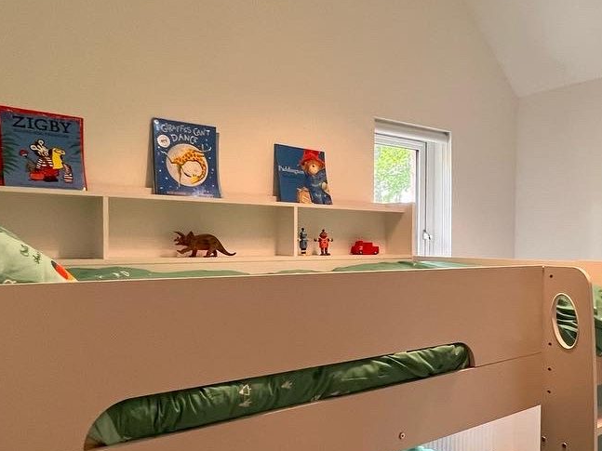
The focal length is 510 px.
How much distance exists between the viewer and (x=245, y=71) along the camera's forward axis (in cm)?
222

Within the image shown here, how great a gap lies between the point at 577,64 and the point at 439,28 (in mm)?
797

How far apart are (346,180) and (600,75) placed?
157 cm

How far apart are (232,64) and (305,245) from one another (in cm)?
81

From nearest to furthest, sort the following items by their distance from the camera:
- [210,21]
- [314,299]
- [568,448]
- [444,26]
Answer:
1. [314,299]
2. [568,448]
3. [210,21]
4. [444,26]

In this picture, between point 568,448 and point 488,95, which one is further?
point 488,95

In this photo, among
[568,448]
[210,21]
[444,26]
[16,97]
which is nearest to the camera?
[568,448]

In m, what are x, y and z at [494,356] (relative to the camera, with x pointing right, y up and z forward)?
(0.45, -0.30, 1.10)

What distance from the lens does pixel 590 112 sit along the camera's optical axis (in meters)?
2.76

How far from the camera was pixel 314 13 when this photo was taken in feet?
7.88

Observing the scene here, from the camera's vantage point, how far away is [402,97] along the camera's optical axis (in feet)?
8.74

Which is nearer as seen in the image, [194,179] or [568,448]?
[568,448]

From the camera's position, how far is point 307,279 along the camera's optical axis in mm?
854

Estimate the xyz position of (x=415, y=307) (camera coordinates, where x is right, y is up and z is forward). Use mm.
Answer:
(231, -163, 975)

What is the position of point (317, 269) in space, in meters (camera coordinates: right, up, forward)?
(0.09, -0.19, 2.12)

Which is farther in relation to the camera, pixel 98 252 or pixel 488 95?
pixel 488 95

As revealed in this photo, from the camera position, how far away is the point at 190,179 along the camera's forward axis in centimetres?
204

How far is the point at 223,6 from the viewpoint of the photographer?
7.13 ft

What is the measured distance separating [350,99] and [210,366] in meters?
1.94

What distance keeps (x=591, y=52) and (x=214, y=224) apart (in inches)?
85.8

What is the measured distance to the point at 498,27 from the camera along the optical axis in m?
2.89

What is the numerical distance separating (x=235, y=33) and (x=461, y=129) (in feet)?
4.60

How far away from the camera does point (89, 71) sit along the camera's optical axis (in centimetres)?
191
